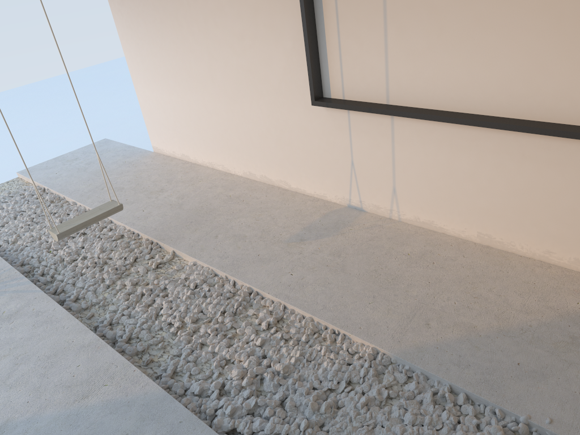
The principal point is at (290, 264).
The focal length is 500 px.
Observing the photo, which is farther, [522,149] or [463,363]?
[522,149]

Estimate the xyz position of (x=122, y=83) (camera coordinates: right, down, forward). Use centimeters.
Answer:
(-402, -435, 1201)

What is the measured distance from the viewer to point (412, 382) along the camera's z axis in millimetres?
2260

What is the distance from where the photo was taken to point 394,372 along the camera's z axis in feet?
7.55

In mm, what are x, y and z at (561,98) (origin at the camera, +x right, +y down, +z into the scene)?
(1247, -765, 2297)

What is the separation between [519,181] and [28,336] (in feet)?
9.17

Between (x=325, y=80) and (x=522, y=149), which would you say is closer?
(x=522, y=149)

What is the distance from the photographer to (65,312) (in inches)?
115

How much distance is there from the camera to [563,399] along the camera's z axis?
79.2 inches

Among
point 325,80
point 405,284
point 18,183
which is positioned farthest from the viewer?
point 18,183

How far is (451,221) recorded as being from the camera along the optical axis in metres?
3.08

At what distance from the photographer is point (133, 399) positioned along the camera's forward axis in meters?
2.26

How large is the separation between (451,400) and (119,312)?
193 centimetres

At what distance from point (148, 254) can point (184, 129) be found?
1.62 m

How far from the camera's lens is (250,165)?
4.22 metres

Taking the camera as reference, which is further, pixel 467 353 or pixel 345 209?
pixel 345 209

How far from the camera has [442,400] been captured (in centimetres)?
215

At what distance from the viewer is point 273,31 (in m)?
3.33

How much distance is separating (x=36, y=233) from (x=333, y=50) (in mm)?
2726

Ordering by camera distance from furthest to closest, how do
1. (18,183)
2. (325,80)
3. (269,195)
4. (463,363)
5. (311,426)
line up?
(18,183) → (269,195) → (325,80) → (463,363) → (311,426)

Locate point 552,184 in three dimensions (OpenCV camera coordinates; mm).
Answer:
(1332, -405, 2538)

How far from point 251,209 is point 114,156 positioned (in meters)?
2.31

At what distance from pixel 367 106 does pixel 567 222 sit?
1.27 metres
